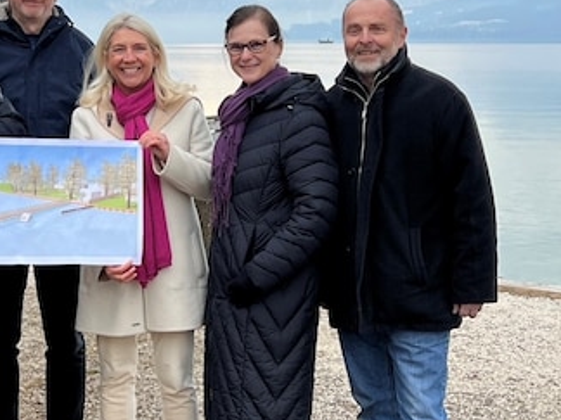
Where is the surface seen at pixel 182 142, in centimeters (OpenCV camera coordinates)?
(-34, -23, 371)

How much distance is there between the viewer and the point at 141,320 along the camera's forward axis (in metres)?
3.78

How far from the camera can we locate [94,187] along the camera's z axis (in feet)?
11.9

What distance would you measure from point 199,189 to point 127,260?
341 mm

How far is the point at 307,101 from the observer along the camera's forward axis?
11.5ft

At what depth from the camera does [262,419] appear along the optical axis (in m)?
3.52

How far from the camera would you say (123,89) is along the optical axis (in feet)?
12.2

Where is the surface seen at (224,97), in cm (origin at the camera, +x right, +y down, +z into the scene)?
(-20, -39, 372)

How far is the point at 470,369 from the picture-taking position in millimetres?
6640

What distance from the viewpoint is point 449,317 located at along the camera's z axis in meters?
3.49

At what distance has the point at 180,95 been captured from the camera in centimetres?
369

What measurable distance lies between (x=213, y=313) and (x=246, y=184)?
1.49 feet

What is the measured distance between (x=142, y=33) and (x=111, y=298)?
3.04 ft

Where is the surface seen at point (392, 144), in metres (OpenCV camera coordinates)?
(0.35, -0.21, 3.42)

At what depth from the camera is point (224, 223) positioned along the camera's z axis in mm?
3517

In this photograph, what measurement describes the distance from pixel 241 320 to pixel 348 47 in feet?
3.10

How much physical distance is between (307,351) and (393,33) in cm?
106

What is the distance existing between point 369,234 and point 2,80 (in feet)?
5.15
